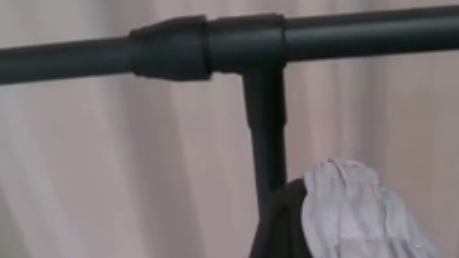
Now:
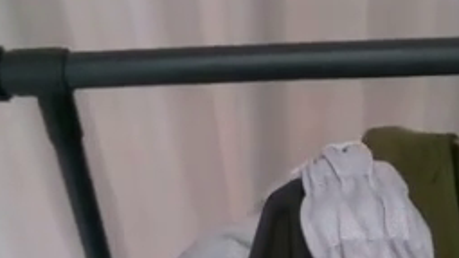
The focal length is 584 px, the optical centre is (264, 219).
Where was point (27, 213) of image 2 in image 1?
[112, 238]
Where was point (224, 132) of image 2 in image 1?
[319, 147]
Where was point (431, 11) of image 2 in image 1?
out of view
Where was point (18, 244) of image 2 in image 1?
out of view
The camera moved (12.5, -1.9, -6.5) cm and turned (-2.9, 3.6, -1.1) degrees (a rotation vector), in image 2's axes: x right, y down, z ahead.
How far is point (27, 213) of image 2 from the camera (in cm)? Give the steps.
In image 1: (112, 238)
Lens distortion: small
Corrected for the turn = (112, 238) rotated by (2.9, -3.6, 1.1) degrees = (72, 205)
Disparity in x = 72 - 27 = 45 px
Pixels from centre = 72 - 264 = -192 px
Depth = (focal length · move right - pixels from centre · move ahead) / disparity = (584 · 12.5 - (-192) · (-6.5)) / 45 = (7300 - 1248) / 45 = 6052 / 45 = 134.5 cm
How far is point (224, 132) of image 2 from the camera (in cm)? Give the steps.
In image 1: (319, 147)
Lens distortion: small
Corrected for the turn = (319, 147) rotated by (2.9, -3.6, 1.1) degrees = (284, 118)
Disparity in x = 284 - 224 = 60 px
Pixels from centre = 284 - 264 = 20 px
Depth = (focal length · move right - pixels from centre · move ahead) / disparity = (584 · 12.5 - 20 · (-6.5)) / 60 = (7300 - (-130)) / 60 = 7430 / 60 = 123.8 cm
